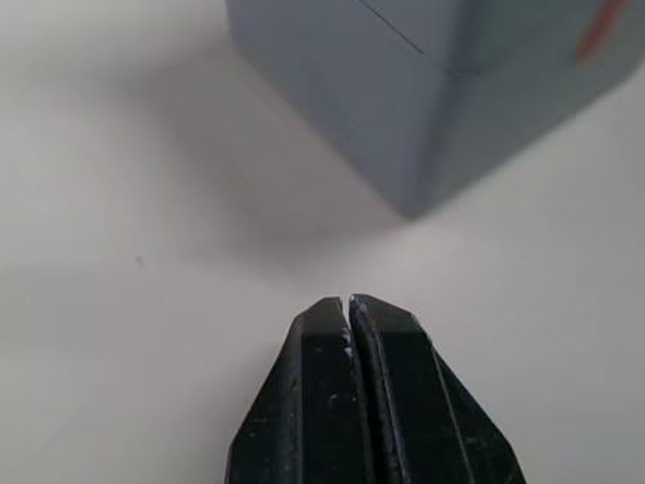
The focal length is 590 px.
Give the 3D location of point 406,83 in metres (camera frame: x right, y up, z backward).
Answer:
(0.013, 0.025, -0.095)

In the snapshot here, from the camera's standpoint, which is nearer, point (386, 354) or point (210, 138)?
point (386, 354)

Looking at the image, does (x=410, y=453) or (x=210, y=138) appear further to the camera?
(x=210, y=138)

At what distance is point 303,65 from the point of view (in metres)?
0.122

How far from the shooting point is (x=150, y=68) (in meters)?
0.138

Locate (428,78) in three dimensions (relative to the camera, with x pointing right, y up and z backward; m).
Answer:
(0.016, 0.024, -0.090)

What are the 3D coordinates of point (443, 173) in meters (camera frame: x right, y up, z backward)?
(0.022, 0.013, -0.112)

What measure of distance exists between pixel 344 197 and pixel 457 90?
3.9cm

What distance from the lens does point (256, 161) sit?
12.7 cm

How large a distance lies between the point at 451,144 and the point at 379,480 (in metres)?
0.062

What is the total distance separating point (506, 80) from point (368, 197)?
0.037 m

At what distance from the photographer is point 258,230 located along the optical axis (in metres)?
0.118

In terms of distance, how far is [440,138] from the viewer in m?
0.100

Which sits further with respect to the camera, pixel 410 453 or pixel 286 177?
pixel 286 177

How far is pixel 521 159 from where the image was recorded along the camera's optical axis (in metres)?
0.130

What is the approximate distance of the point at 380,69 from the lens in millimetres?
99

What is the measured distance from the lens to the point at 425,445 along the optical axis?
61 millimetres

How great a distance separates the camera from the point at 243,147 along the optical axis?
129 mm

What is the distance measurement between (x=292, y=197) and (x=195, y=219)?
0.067 ft

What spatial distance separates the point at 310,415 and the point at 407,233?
6.2 centimetres

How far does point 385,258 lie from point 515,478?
60mm
